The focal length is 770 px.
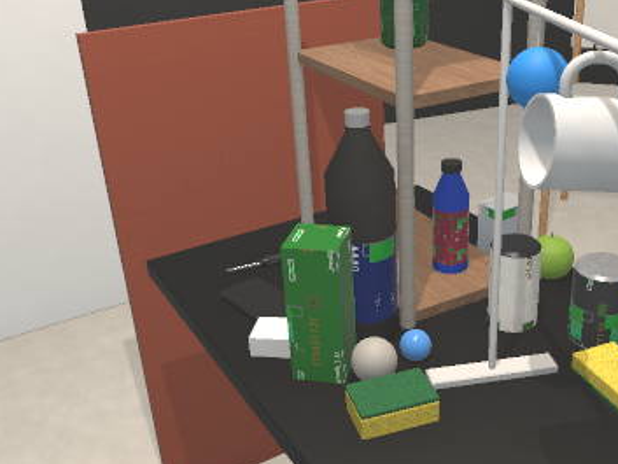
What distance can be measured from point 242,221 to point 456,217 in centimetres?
53.0

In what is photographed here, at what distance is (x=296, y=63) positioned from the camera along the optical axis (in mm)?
1173

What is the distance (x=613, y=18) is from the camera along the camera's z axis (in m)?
2.586

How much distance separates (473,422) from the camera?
33.83 inches

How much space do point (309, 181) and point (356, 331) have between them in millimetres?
344

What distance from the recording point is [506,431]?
842 mm

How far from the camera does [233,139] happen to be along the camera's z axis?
143.0 centimetres

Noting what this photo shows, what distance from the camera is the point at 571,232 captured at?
8.798ft

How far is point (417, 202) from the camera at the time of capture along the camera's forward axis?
1424 millimetres

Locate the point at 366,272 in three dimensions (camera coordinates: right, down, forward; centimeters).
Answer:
(7.3, 5.1, 95.6)

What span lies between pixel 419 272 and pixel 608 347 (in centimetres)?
31.4

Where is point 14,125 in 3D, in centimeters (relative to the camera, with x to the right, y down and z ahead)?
(-78.6, -28.6, 210.8)

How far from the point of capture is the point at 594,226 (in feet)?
8.879

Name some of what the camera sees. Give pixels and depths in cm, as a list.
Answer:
- ball [373,358]: 90.8 cm
- mug [590,135]: 56.2 cm
- can [601,300]: 92.5 cm

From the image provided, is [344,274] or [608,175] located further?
[344,274]

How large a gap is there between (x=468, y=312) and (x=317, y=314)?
269 millimetres
